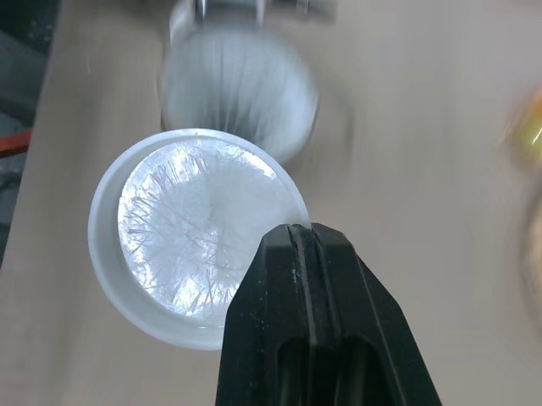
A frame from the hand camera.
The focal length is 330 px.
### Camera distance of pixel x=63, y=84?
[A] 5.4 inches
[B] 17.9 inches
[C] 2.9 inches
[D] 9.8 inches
D

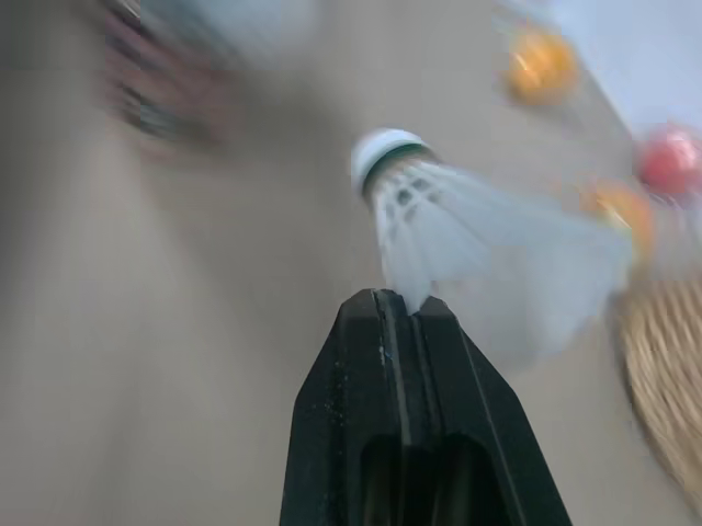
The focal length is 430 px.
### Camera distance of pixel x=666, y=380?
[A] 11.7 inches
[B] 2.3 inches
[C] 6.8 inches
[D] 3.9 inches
A

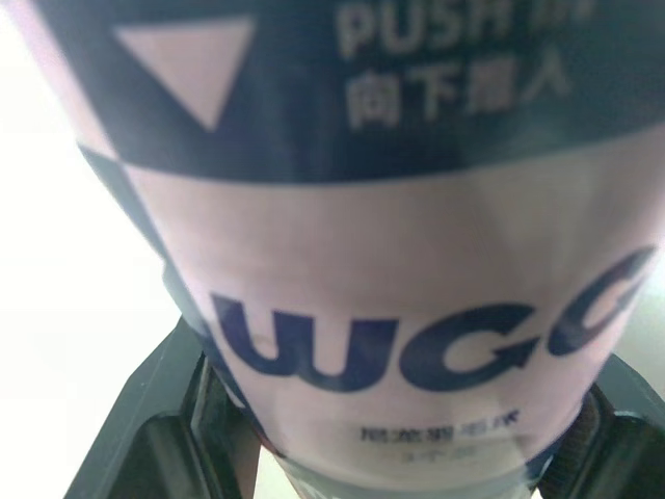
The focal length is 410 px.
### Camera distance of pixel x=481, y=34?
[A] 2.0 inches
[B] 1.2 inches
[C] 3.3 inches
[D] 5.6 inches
B

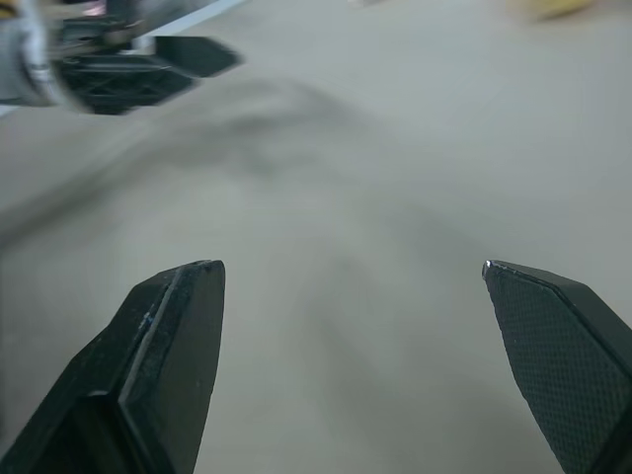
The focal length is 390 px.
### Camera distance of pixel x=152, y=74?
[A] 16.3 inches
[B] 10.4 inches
B

